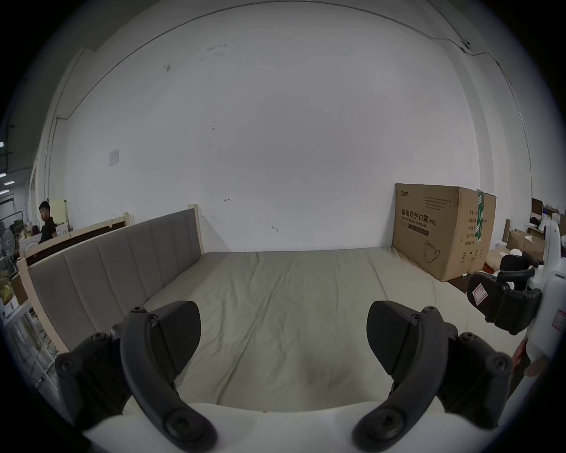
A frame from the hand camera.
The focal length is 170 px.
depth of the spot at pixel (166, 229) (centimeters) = 78.4
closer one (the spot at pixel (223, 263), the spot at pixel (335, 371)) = spot at pixel (335, 371)
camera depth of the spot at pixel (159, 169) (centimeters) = 109.9
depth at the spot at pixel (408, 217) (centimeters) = 94.3
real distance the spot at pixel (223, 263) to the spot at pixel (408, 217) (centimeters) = 127.2
